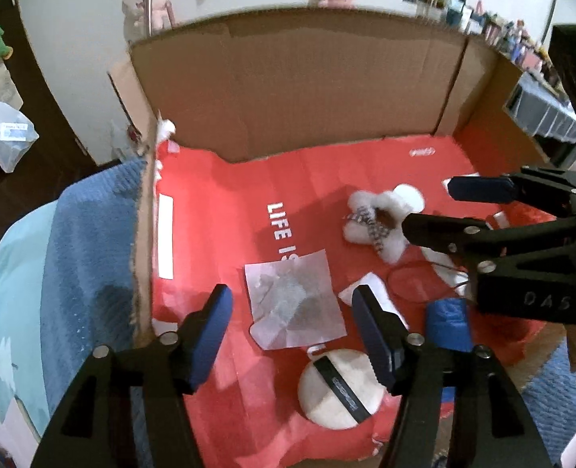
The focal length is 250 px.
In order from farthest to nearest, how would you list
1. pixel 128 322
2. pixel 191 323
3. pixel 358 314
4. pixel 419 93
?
pixel 419 93 > pixel 128 322 > pixel 358 314 > pixel 191 323

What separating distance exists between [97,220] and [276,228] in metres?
0.19

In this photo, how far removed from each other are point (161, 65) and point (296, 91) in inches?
4.08

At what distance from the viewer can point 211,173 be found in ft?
0.63

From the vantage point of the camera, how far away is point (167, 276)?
13.4 centimetres

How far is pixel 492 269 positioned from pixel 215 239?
16.0cm

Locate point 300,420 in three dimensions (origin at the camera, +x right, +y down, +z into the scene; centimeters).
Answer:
(0.7, 11.7, 12.2)

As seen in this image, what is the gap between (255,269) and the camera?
0.17 metres

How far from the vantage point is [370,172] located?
0.21m

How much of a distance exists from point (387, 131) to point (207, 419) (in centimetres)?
28.5

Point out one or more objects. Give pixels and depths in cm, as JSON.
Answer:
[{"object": "crumpled translucent pouch", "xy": [293, 302], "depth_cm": 15.1}, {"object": "blue towel", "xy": [85, 260], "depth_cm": 17.7}, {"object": "cream round puff", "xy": [339, 388], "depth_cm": 12.5}]

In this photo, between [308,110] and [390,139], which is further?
[390,139]

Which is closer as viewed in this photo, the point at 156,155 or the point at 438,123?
the point at 156,155

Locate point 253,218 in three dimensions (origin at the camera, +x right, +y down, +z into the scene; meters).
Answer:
(-0.027, -0.012, 0.193)

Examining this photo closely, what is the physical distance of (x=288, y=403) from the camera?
12.8 cm

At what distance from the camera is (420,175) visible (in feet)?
0.71

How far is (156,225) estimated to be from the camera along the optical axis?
0.14 meters

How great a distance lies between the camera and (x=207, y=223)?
0.17 metres
